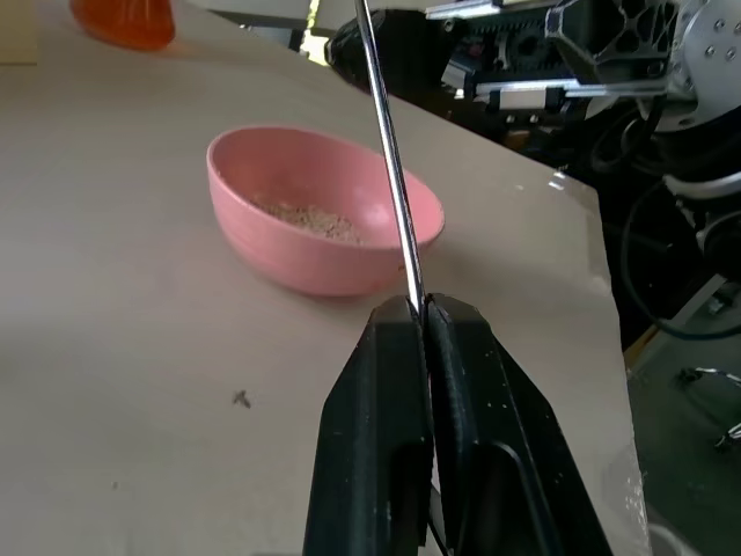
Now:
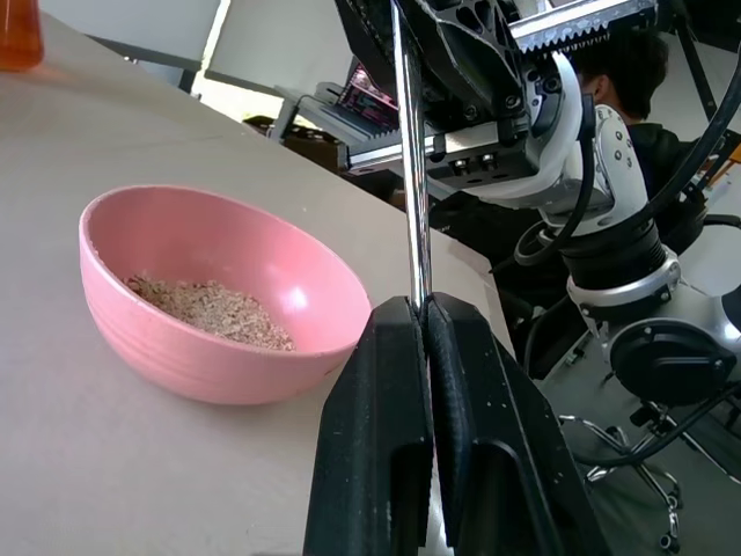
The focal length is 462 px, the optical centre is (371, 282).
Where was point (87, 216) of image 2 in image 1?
[212, 149]
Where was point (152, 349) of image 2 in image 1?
[261, 244]
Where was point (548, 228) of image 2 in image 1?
[625, 137]
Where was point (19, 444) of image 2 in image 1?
[178, 309]
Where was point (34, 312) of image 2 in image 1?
[181, 227]
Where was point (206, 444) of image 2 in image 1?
[305, 322]
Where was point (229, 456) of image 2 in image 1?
[323, 332]
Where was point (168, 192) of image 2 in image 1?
[273, 131]
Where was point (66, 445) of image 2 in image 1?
[207, 313]
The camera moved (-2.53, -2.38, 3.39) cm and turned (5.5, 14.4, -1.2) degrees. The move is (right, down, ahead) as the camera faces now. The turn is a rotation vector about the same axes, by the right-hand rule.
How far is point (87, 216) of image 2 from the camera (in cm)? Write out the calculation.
Same point in image 1: (212, 149)
Lens distortion: small
Without the rotation = (212, 149) rotated by (-5.5, -14.4, 1.2) degrees = (76, 177)
Parallax in y = 177 - 216 = -39 px
Pixels from centre = 177 - 282 = -105 px
Depth = (focal length * move down - pixels from centre * move ahead) / parallax = (462 * (-2.38) - (-105) * 3.39) / (-39) = (-1099.56 - (-355.95)) / (-39) = -743.61 / (-39) = 19.1 cm
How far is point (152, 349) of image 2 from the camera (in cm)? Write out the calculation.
Same point in image 1: (261, 244)
Lens distortion: small
Without the rotation = (261, 244) rotated by (-5.5, -14.4, 1.2) degrees = (129, 283)
Parallax in y = 283 - 349 = -66 px
Pixels from centre = 283 - 282 = 1 px
Depth = (focal length * move down - pixels from centre * move ahead) / parallax = (462 * (-2.38) - 1 * 3.39) / (-66) = (-1099.56 - 3.39) / (-66) = -1102.95 / (-66) = 16.7 cm
